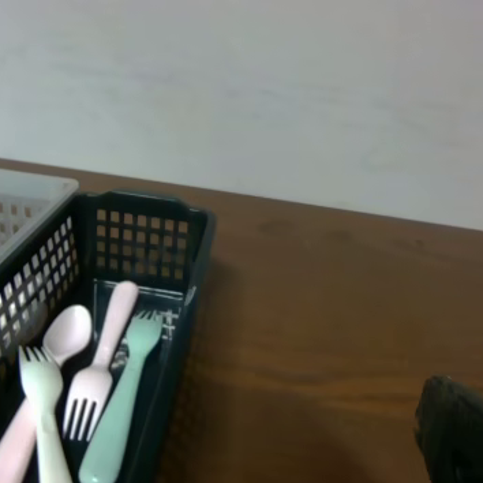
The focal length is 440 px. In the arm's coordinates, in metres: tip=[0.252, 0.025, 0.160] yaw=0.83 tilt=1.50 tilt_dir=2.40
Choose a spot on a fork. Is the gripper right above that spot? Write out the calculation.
Fork: pixel (92, 382)
Where the gripper would land: below the picture
Gap right in the picture ≈ -0.070 m
Gap up in the picture ≈ 0.142 m
Picture right, in the arm's axes = (cos(yaw), sin(yaw)) = (cos(0.83), sin(0.83)) = (0.675, 0.738)
Picture up, in the arm's axes = (-sin(yaw), cos(yaw)) = (-0.738, 0.675)
Move = gap right × picture right + gap up × picture up = -0.070 × (0.675, 0.738) + 0.142 × (-0.738, 0.675) = (-0.152, 0.044) m
New position = tip + move = (0.252, 0.025) + (-0.152, 0.044) = (0.100, 0.069) m
Length of the move = √((-0.152)² + 0.044²) = 0.158 m
Lined up (within 0.02 m)? 0.158 ≥ 0.02, so no
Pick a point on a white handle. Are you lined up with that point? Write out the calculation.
White handle: pixel (124, 294)
Where the gripper would land: below the picture
Gap right in the picture ≈ -0.064 m
Gap up in the picture ≈ 0.238 m
Picture right, in the arm's axes = (cos(yaw), sin(yaw)) = (cos(0.83), sin(0.83)) = (0.675, 0.738)
Picture up, in the arm's axes = (-sin(yaw), cos(yaw)) = (-0.738, 0.675)
Move = gap right × picture right + gap up × picture up = -0.064 × (0.675, 0.738) + 0.238 × (-0.738, 0.675) = (-0.219, 0.113) m
New position = tip + move = (0.252, 0.025) + (-0.219, 0.113) = (0.033, 0.138) m
Length of the move = √((-0.219)² + 0.113²) = 0.246 m
Lined up (within 0.02 m)? 0.246 ≥ 0.02, so no
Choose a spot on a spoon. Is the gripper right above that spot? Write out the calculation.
Spoon: pixel (67, 336)
Where the gripper would land: below the picture
Gap right in the picture ≈ -0.100 m
Gap up in the picture ≈ 0.193 m
Picture right, in the arm's axes = (cos(yaw), sin(yaw)) = (cos(0.83), sin(0.83)) = (0.675, 0.738)
Picture up, in the arm's axes = (-sin(yaw), cos(yaw)) = (-0.738, 0.675)
Move = gap right × picture right + gap up × picture up = -0.100 × (0.675, 0.738) + 0.193 × (-0.738, 0.675) = (-0.210, 0.056) m
New position = tip + move = (0.252, 0.025) + (-0.210, 0.056) = (0.042, 0.081) m
Length of the move = √((-0.210)² + 0.056²) = 0.217 m
Lined up (within 0.02 m)? 0.217 ≥ 0.02, so no
